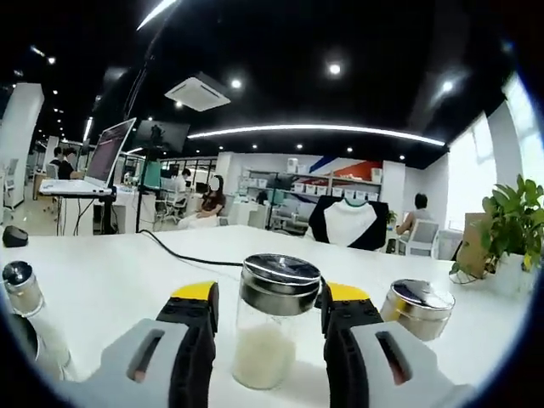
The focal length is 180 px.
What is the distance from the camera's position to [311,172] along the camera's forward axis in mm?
5094

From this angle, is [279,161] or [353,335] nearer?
[353,335]

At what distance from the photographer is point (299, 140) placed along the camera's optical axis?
4.905 m

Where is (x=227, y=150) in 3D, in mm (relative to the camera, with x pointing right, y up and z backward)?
(-1496, 1837, -5904)

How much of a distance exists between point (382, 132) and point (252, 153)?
12.917 ft

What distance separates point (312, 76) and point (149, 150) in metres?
2.471

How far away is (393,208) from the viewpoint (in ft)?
12.621

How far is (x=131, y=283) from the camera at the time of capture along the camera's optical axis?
0.659 ft

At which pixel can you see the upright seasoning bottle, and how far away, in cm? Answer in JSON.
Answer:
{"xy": [272, 332], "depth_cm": 9.4}

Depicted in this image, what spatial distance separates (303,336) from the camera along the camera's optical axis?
0.586 ft

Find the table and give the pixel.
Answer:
[119, 272]

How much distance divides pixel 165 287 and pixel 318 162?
5297 millimetres

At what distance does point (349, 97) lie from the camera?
251.5 cm

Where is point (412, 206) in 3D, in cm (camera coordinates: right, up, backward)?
(377.9, -5.9, -367.6)

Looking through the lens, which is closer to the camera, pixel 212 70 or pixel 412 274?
pixel 412 274

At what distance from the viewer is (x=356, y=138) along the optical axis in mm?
4065

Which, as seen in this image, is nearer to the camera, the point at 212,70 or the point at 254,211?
the point at 212,70

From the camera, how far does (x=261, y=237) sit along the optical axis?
761 mm

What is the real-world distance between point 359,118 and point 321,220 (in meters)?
3.249
